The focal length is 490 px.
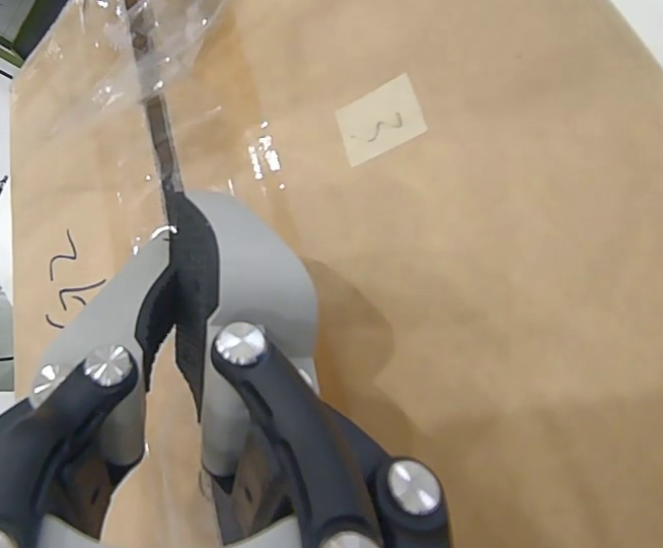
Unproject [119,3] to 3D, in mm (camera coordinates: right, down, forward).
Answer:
(-94, -124, 196)

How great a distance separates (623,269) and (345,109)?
2.90 inches

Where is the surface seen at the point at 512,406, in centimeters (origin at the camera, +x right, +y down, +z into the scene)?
(3.4, 2.6, 10.9)

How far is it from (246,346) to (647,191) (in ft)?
0.27

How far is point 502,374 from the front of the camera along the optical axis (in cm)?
11.1

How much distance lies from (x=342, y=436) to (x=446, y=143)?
0.08 metres

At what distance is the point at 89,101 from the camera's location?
19.3cm

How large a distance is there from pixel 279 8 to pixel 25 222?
0.511 feet

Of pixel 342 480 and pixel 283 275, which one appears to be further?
pixel 283 275

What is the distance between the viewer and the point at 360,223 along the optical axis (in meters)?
0.13

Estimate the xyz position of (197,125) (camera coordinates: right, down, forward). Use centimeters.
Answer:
(-4.6, -5.1, 16.0)

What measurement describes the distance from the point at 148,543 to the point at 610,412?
126 millimetres

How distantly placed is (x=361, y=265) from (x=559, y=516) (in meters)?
0.06

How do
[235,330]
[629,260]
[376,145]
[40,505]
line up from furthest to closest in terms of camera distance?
[376,145] → [629,260] → [235,330] → [40,505]

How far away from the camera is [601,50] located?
0.11 m

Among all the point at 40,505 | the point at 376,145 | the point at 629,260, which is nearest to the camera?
the point at 40,505

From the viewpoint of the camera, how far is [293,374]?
83mm

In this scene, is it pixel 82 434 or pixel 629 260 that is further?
pixel 629 260

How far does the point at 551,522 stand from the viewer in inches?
4.05

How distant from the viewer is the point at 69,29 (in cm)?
21.5

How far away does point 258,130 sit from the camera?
0.15 metres

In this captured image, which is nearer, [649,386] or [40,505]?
[40,505]

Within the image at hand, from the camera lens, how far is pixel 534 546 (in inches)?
4.07
